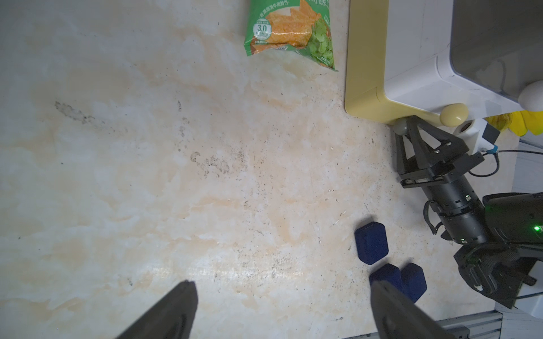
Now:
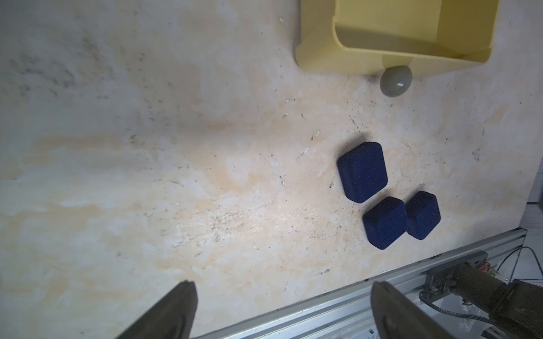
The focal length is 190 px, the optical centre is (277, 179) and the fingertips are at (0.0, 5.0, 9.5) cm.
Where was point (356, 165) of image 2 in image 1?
[368, 237]
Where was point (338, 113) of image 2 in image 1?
[357, 201]
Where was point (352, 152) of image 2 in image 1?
[365, 227]
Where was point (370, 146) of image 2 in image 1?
[377, 226]
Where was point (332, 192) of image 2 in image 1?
[349, 254]
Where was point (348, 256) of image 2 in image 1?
[357, 309]
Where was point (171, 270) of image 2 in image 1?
[241, 294]
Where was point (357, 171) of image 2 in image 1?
[369, 242]
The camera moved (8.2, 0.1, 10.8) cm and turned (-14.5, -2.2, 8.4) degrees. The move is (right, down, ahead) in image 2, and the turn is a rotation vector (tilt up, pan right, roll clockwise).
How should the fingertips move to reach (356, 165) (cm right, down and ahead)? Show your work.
Same point in image 1: (368, 237)
Lens distortion: small
With the camera's turn undone = (368, 237) rotated by (14.5, 2.2, -8.4) degrees = (378, 174)
Parallax in x = 378 - 356 = 22 px
Pixels from centre = 378 - 277 = 101 px
Depth = (focal length * move right - pixels from centre * move ahead) / parallax = (190 * 8.2 - 101 * 10.8) / 22 = (1558 - 1090.8) / 22 = 467.2 / 22 = 21.2 cm
Right of the camera = (x - centre x) * depth / focal length = (356 - 277) * 21.2 / 190 = 8.8 cm
Down from the camera = (y - centre y) * depth / focal length = (165 - 179) * 21.2 / 190 = -1.6 cm
From the fingertips = (right, down, depth) - fingertips = (8.8, -1.6, 21.2) - (0.0, 5.0, 9.5) = (8.8, -6.6, 11.7) cm
Is that point where the fingertips would close? no
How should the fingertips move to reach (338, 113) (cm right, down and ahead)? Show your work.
Same point in image 1: (357, 201)
Lens distortion: small
With the camera's turn undone = (357, 201) rotated by (14.5, 2.2, -8.4) degrees = (366, 140)
Parallax in x = 366 - 338 = 28 px
Pixels from centre = 366 - 277 = 89 px
Depth = (focal length * move right - pixels from centre * move ahead) / parallax = (190 * 8.2 - 89 * 10.8) / 28 = (1558 - 961.2) / 28 = 596.8 / 28 = 21.3 cm
Right of the camera ≈ 6.9 cm
Down from the camera ≈ -6.9 cm
From the fingertips = (right, down, depth) - fingertips = (6.9, -6.9, 21.3) - (0.0, 5.0, 9.5) = (6.9, -11.9, 11.8) cm
Is that point where the fingertips would close? no
